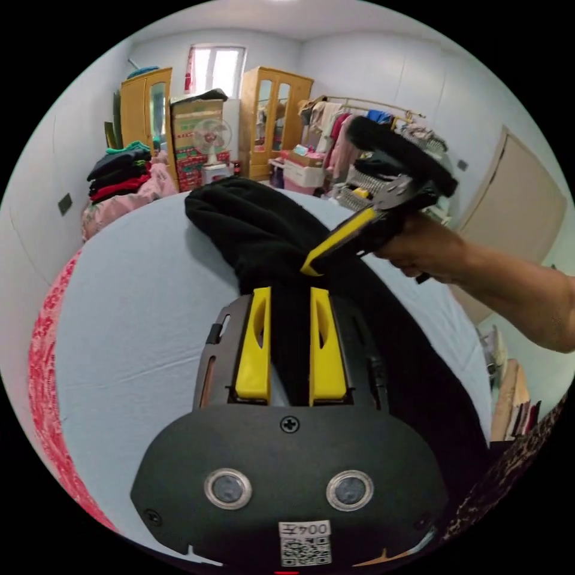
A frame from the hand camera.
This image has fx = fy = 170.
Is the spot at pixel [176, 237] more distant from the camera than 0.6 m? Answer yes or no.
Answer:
no
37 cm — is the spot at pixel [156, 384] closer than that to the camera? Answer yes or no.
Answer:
yes
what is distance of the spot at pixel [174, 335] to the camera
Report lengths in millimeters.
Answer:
207 mm
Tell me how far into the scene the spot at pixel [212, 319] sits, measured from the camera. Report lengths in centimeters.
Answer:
23 cm
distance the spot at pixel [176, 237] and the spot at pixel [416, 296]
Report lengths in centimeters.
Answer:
58 cm
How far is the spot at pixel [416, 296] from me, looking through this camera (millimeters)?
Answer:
344 mm
